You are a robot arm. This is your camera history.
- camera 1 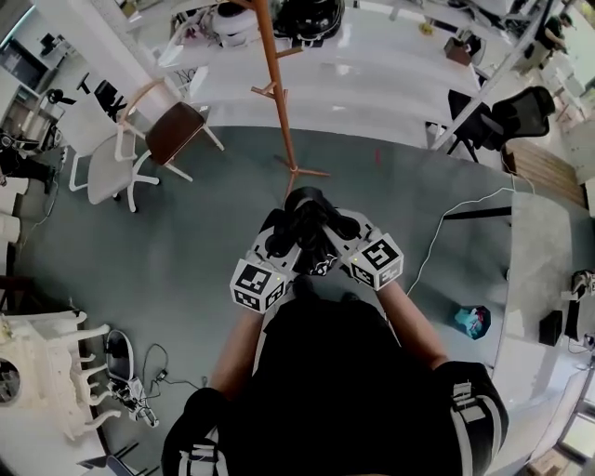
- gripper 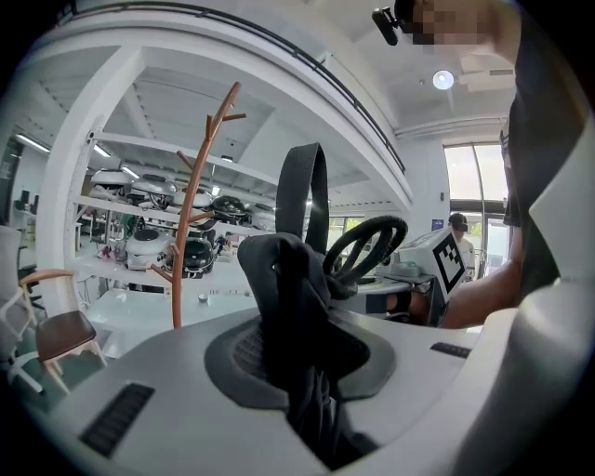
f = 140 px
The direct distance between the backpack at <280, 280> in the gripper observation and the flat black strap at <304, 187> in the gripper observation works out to 6.6 cm.
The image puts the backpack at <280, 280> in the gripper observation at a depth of 8.4 cm.
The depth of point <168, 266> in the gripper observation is 83.5 cm.
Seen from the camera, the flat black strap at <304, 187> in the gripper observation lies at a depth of 9.8 cm.
